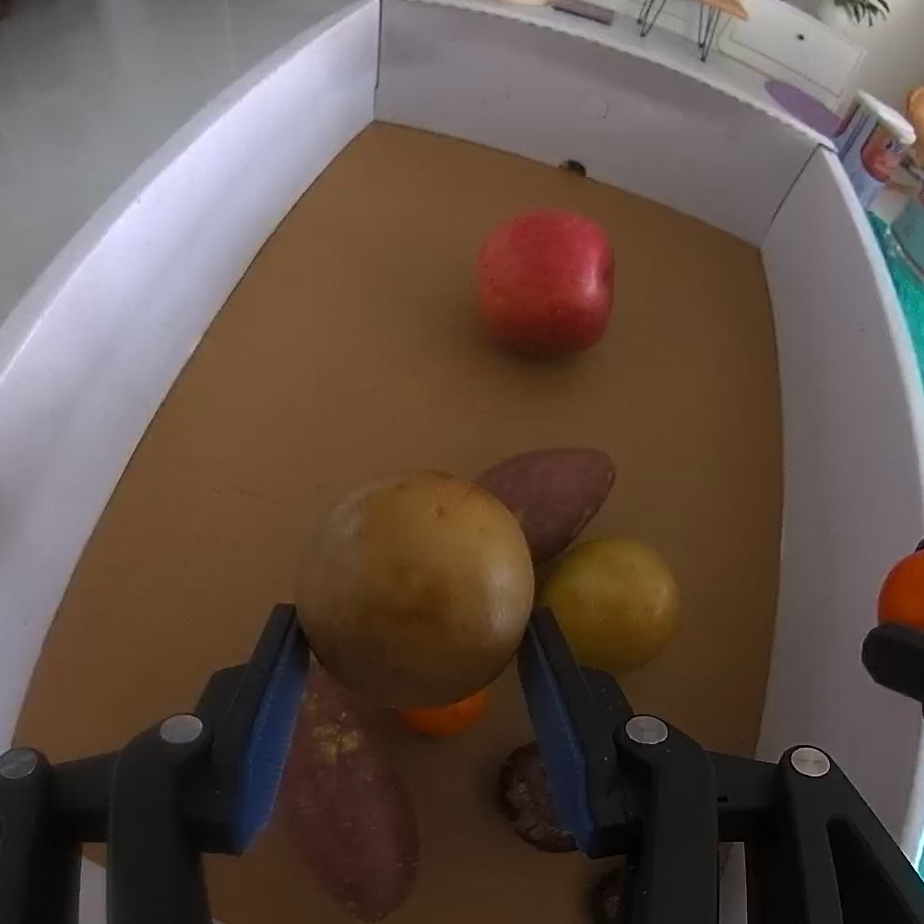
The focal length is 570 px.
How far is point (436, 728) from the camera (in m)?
0.17
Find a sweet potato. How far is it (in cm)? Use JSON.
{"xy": [342, 798], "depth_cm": 14.6}
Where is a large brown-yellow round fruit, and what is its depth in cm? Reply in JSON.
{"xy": [414, 594], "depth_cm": 9.6}
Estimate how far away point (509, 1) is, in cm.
170.3
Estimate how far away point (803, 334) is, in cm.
24.9
